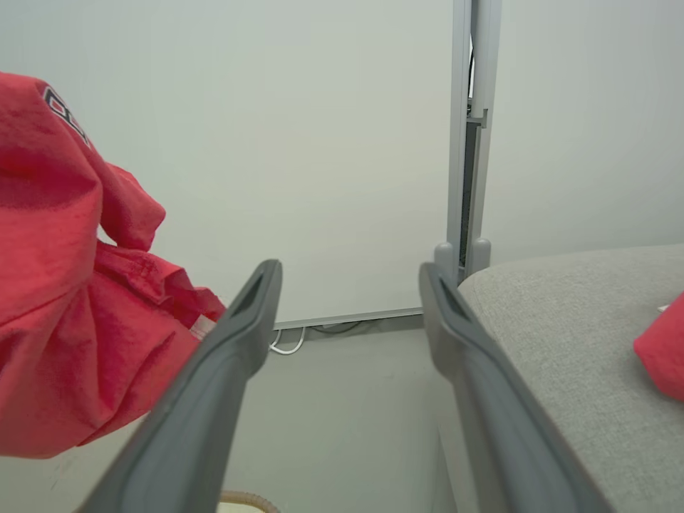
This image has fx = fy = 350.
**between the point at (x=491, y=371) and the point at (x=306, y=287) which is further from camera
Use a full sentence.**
As for the point at (x=491, y=371) and the point at (x=306, y=287), the farther away is the point at (x=306, y=287).

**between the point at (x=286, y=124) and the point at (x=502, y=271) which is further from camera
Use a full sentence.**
As for the point at (x=286, y=124) and the point at (x=502, y=271), the farther away is the point at (x=286, y=124).

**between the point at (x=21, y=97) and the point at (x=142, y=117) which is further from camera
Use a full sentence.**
As for the point at (x=21, y=97) and the point at (x=142, y=117), the farther away is the point at (x=142, y=117).

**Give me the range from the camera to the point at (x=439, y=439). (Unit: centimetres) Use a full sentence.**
The distance from the camera to the point at (x=439, y=439) is 60.9 centimeters.

